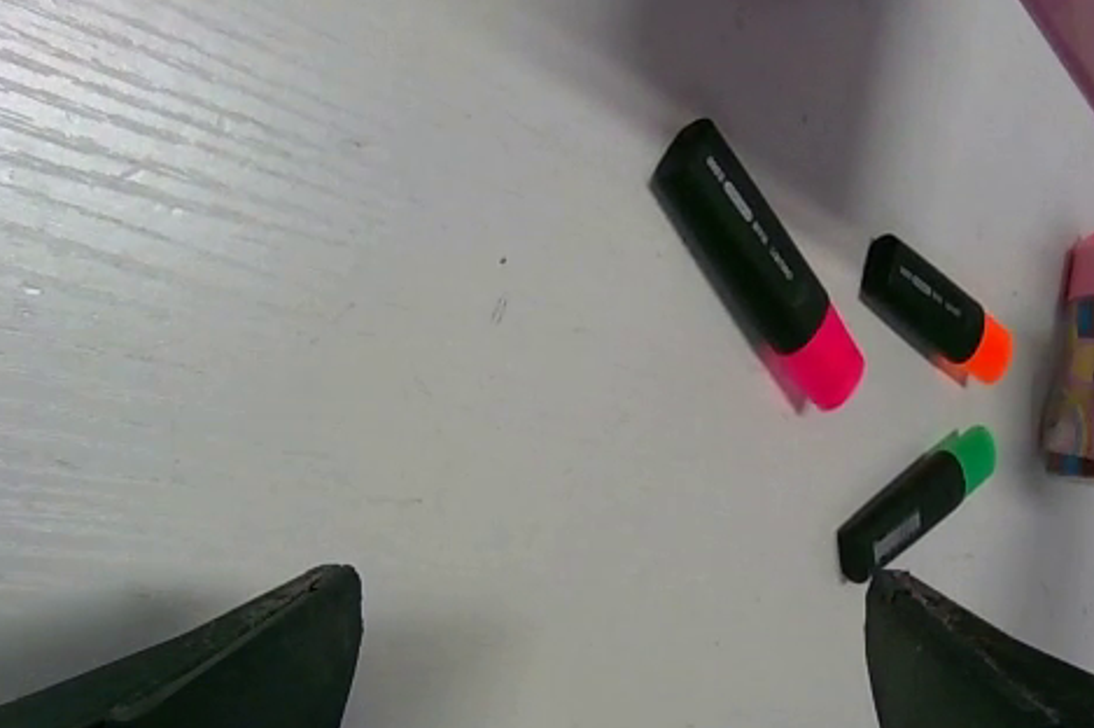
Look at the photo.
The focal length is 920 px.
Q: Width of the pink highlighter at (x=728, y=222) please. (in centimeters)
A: about 2.6 cm
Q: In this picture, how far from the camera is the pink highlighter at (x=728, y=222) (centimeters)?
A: about 25.6 cm
